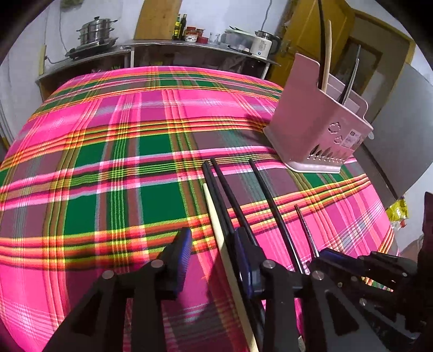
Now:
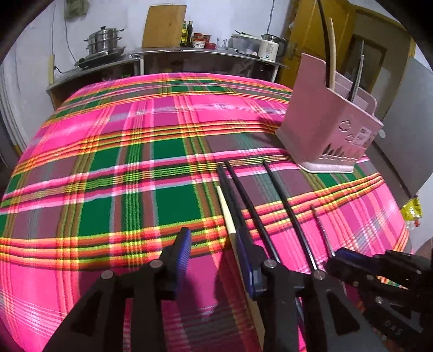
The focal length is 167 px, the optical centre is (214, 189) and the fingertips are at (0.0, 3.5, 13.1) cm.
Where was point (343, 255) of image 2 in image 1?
[328, 256]
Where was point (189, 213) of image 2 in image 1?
[174, 212]
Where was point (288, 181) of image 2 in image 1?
[274, 180]
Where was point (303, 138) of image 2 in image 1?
[292, 138]
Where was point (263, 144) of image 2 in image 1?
[250, 143]
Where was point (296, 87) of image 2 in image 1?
[287, 86]
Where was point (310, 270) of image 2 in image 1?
[295, 270]
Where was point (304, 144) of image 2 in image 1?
[292, 144]
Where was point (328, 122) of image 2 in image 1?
[318, 123]
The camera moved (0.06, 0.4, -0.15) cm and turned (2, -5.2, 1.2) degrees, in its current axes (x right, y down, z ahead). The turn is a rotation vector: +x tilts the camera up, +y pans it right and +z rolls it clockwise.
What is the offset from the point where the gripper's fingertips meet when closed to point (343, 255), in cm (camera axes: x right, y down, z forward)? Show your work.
Same point in image 1: (328, 256)
Lens distortion: too large to triangulate
Depth by eye ~ 11.4 cm
Right of the camera ~ 12.2 cm
Down from the camera ~ 6.3 cm
Offset = (right, down, depth) - fingertips = (12.2, 6.3, 11.4) - (0.0, 3.5, 13.1) = (12.2, 2.8, -1.7) cm
Between the fingers? no
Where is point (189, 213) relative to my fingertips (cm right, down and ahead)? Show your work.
Same point in image 1: (174, 212)
Lens distortion: small
Without the rotation = (174, 212) rotated by (-2, 5.2, -1.2) degrees = (190, 218)
Disparity in y = 218 - 213 = 5 px, too small to triangulate
Depth by eye ~ 14.0 cm
Right of the camera = (x - centre x) * depth / focal length = (189 - 214) * 14.0 / 167 = -2.1 cm
Down from the camera = (y - centre y) * depth / focal length = (213 - 189) * 14.0 / 167 = 2.0 cm
Offset = (right, down, depth) - fingertips = (-2.1, 2.0, 14.0) - (0.0, 3.5, 13.1) = (-2.1, -1.5, 0.9) cm
Between the fingers? maybe
